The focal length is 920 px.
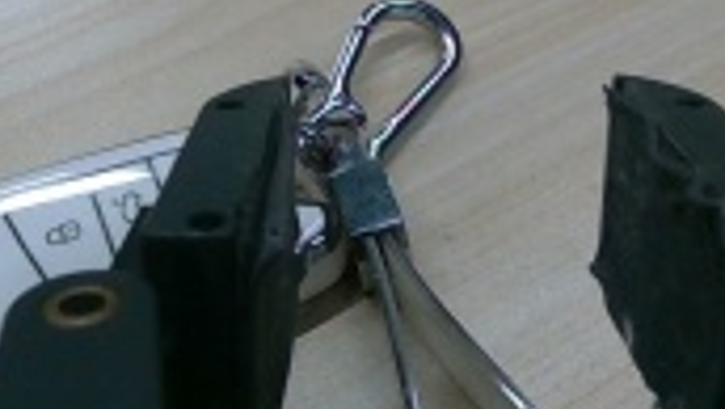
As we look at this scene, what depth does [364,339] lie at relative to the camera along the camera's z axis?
151 mm

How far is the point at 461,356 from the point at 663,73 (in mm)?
78

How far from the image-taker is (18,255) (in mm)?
149

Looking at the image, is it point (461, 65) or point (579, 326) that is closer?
point (579, 326)

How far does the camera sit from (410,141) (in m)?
0.17

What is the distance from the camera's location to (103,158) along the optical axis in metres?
0.16

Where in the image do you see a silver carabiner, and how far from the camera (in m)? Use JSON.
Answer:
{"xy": [402, 52], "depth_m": 0.187}

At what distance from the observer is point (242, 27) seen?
19.3 cm

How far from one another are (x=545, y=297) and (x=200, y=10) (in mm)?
97

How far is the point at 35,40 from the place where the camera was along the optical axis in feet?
0.64

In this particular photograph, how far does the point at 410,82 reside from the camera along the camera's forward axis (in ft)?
0.60

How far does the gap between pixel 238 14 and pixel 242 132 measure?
0.11 m

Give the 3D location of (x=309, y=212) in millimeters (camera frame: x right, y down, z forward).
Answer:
(-8, 1, 148)

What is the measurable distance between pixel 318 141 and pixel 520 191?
0.04 metres

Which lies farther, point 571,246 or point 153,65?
point 153,65

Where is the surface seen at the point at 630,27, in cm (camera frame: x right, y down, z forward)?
(5.6, -3.7, 18.9)

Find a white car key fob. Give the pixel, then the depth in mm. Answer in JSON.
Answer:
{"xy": [10, 238], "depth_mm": 151}

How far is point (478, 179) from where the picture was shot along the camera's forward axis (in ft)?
0.55
